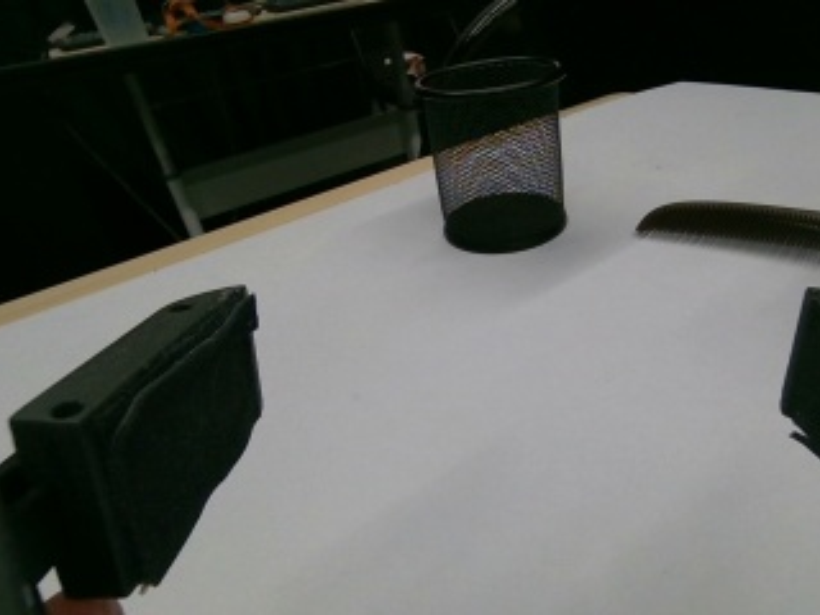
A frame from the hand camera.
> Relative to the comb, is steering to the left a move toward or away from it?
away from
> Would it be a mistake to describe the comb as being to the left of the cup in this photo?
yes
